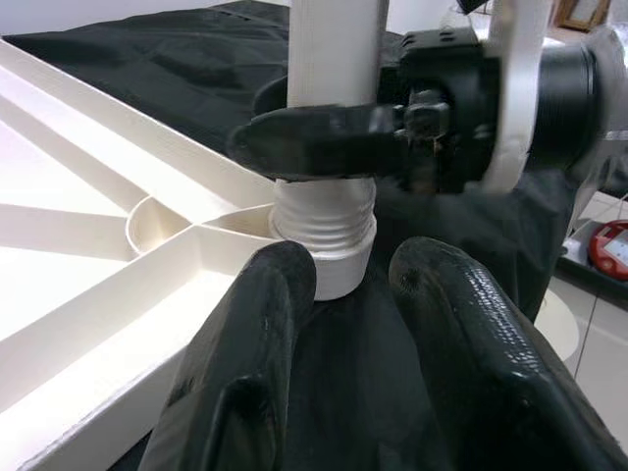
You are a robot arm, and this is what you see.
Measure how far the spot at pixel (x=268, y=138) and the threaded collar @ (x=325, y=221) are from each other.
~0.05 metres
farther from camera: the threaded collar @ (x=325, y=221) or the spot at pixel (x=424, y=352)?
The threaded collar @ (x=325, y=221)
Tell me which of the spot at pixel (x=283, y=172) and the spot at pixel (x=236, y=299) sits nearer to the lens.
The spot at pixel (x=236, y=299)
